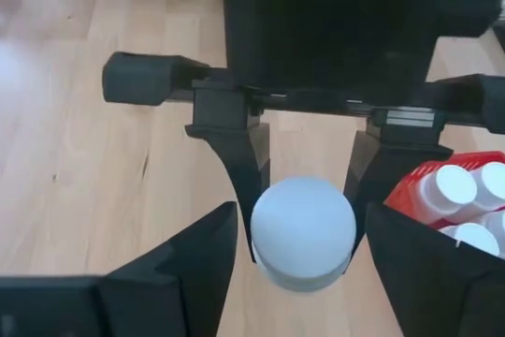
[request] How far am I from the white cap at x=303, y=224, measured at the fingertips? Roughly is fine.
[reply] approx. 7 mm
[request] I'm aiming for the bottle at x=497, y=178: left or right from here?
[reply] right
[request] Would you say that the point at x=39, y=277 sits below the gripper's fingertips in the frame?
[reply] yes
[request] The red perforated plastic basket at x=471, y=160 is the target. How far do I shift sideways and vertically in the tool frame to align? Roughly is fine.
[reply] 178 mm right, then 35 mm down
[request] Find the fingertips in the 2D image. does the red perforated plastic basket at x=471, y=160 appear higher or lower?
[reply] higher
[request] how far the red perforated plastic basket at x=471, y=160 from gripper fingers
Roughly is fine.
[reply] approx. 248 mm
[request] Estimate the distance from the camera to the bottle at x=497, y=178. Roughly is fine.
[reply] approx. 256 mm
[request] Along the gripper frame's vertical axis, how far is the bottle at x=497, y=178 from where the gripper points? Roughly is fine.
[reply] 42 mm down
